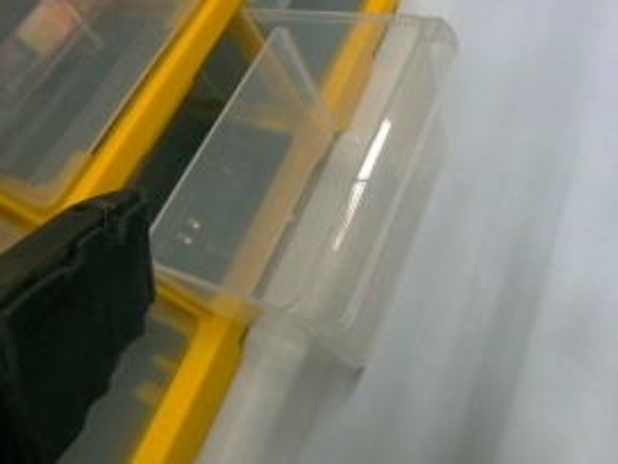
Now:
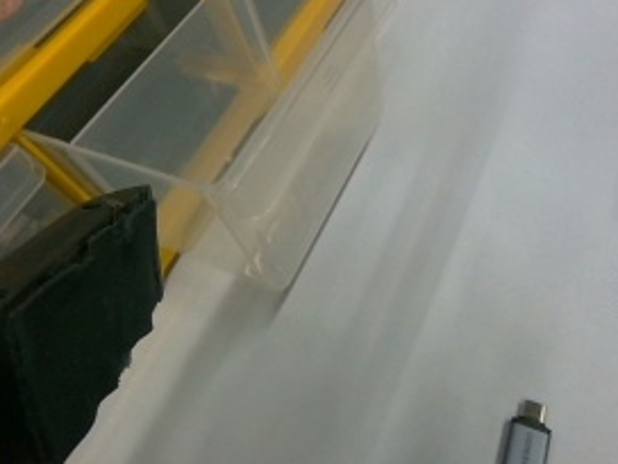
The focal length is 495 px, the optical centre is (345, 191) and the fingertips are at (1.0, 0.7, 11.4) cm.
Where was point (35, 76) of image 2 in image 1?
[95, 184]
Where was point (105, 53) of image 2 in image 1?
[162, 134]
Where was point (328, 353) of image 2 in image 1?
[417, 425]
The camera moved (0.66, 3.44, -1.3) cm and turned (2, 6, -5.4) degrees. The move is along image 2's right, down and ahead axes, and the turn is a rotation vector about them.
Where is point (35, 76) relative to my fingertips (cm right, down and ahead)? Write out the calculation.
Same point in image 1: (95, 184)
Lens distortion: small
With the camera's turn undone = (95, 184) rotated by (-2, -6, 5.4) degrees = (27, 174)
Parallax in y = 174 - 76 = 98 px
Pixels from centre = 174 - 191 = -17 px
Depth = (focal length * move down - pixels from centre * move ahead) / parallax = (495 * 3.44 - (-17) * (-1.3)) / 98 = (1702.8 - 22.1) / 98 = 1680.7 / 98 = 17.2 cm
Right of the camera = (x - centre x) * depth / focal length = (35 - 345) * 17.2 / 495 = -10.8 cm
Down from the camera = (y - centre y) * depth / focal length = (76 - 191) * 17.2 / 495 = -4.0 cm
From the fingertips = (right, down, depth) - fingertips = (-10.8, -4.0, 17.2) - (1.0, 0.7, 11.4) = (-11.8, -4.7, 5.8) cm
Between the fingers? no
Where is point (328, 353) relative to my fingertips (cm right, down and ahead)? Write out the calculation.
Same point in image 1: (417, 425)
Lens distortion: small
With the camera's turn undone = (417, 425) rotated by (-2, -6, 5.4) degrees = (342, 448)
Parallax in y = 448 - 353 = 95 px
Pixels from centre = 448 - 191 = 257 px
Depth = (focal length * move down - pixels from centre * move ahead) / parallax = (495 * 3.44 - 257 * (-1.3)) / 95 = (1702.8 - (-334.1)) / 95 = 2036.9 / 95 = 21.4 cm
Right of the camera = (x - centre x) * depth / focal length = (328 - 345) * 21.4 / 495 = -0.7 cm
Down from the camera = (y - centre y) * depth / focal length = (353 - 191) * 21.4 / 495 = 7.0 cm
From the fingertips = (right, down, depth) - fingertips = (-0.7, 7.0, 21.4) - (1.0, 0.7, 11.4) = (-1.7, 6.3, 10.0) cm
Between the fingers? no
